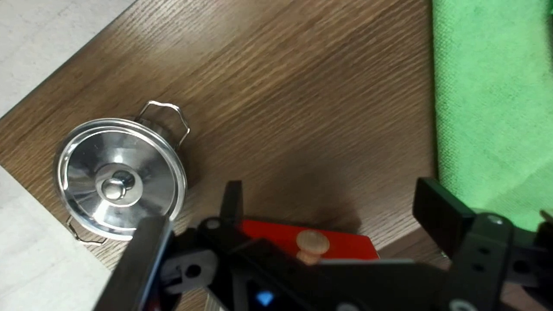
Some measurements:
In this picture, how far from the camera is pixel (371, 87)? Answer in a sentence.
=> Pixel (371, 87) sits about 24.1 cm away.
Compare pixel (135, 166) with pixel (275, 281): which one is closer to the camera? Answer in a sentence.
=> The nearer one is pixel (275, 281).
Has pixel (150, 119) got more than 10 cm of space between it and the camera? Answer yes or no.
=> yes
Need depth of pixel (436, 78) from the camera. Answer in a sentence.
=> It's about 23.3 cm away.
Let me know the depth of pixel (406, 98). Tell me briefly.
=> Depth: 24.3 cm.
